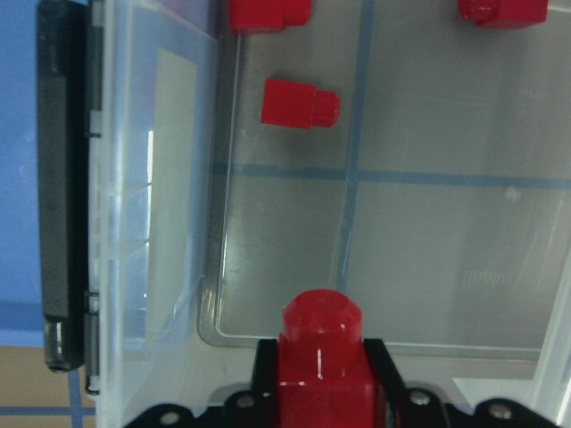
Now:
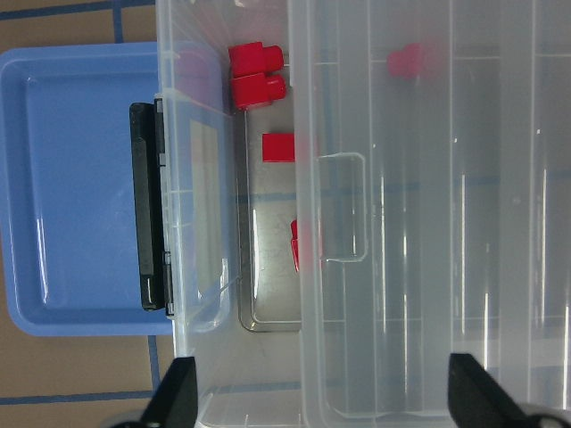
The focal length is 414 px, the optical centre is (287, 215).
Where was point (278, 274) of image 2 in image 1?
[258, 277]
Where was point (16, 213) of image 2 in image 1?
out of view
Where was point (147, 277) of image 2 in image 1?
[57, 321]
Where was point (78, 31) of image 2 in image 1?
out of view
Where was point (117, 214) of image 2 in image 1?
[22, 168]
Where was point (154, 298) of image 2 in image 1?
[68, 353]
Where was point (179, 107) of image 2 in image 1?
[139, 21]
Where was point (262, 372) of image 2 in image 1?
[220, 394]
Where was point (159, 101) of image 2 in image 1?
[97, 2]
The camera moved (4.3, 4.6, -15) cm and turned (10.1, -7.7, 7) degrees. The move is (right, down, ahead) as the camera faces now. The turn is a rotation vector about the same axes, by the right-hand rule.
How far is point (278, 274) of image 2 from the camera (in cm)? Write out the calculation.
In image 1: (258, 277)
Lens distortion: small
Without the rotation = (258, 277) rotated by (-10.1, 7.7, -7) degrees = (326, 354)
Disparity in y = 354 − 274 = 80 px
Pixels from centre = 354 − 215 = 139 px
Depth = (focal length × move down − pixels from centre × move ahead) / disparity = (414 × 4.6 − 139 × (-15)) / 80 = (1904.4 − (-2085)) / 80 = 3989.4 / 80 = 49.9 cm
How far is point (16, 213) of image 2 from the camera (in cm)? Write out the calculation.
In image 1: out of view, so can't triangulate
Depth ≈ 47.9 cm
